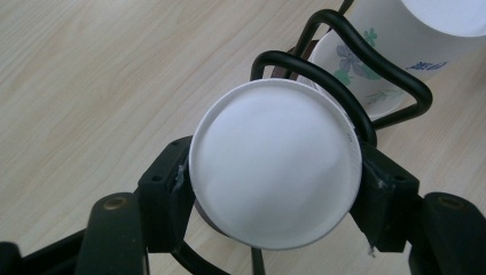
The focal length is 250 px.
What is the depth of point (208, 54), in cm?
24.3
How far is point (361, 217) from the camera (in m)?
0.081
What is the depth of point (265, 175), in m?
0.079
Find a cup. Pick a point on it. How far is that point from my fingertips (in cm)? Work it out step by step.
Where the fingertips would meet: at (264, 154), depth ≈ 11.4 cm
Cup: at (275, 152), depth ≈ 7.9 cm
Ahead = object depth - fingertip depth = 7.9 - 11.4 = -3.5 cm
Right of the fingertips ≈ 0.1 cm
Down from the fingertips ≈ -0.3 cm
Distance = √(ahead² + right² + down²) = √((-3.5)² + 0.1² + (-0.3)²) = 3.5 cm
